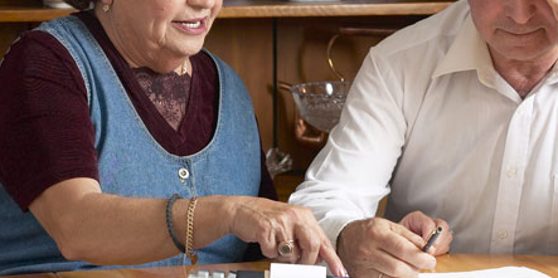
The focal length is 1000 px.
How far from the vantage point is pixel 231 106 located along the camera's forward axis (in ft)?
6.74

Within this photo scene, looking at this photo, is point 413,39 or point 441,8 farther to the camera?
point 441,8

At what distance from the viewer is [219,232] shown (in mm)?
1461

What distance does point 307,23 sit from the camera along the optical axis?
2.91 m

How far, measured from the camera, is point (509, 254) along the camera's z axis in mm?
1759

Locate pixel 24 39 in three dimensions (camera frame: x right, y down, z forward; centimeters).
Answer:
(-46, -18, 181)

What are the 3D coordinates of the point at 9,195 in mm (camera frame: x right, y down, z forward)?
(-492, 103, 1822)

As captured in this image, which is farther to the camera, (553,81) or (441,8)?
(441,8)

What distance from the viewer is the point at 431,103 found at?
1.97 m

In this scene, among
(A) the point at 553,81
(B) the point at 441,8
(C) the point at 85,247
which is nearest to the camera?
(C) the point at 85,247

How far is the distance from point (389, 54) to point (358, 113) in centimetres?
14

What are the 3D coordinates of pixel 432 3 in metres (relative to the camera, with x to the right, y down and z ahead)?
(0.40, -0.35, 2.59)

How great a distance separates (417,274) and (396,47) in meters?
0.66

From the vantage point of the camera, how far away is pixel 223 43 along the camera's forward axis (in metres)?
2.89

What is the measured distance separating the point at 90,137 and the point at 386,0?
47.1 inches

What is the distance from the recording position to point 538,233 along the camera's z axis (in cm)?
189

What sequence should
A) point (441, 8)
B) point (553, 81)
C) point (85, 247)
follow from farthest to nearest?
1. point (441, 8)
2. point (553, 81)
3. point (85, 247)

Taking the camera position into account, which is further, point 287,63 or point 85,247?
point 287,63

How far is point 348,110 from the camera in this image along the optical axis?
2005mm

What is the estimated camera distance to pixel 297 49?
2.92 meters

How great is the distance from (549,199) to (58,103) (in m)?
0.92

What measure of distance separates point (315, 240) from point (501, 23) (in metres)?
0.61

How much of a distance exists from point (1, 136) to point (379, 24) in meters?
1.46
